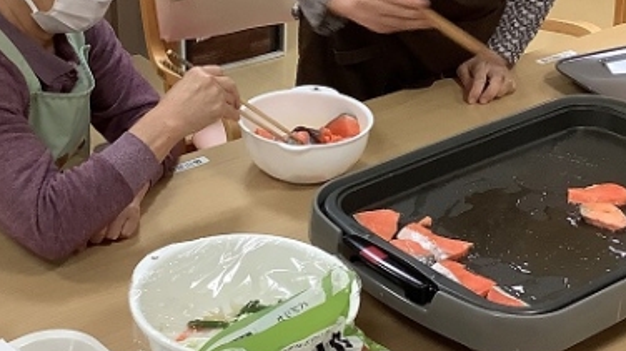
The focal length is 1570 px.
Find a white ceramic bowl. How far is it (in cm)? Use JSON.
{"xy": [195, 298], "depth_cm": 160.0}
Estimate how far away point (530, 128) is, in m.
1.910
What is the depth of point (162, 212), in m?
1.843
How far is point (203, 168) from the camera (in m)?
1.960
